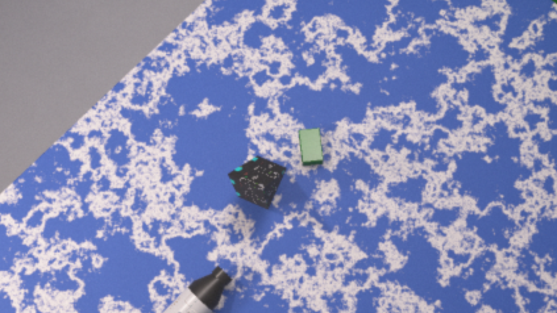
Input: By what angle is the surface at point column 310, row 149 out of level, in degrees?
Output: 0 deg
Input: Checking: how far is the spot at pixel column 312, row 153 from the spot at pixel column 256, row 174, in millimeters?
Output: 122 mm
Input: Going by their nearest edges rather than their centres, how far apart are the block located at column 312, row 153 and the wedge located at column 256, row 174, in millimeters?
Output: 23 mm
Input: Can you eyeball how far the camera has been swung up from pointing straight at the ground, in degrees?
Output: 14 deg
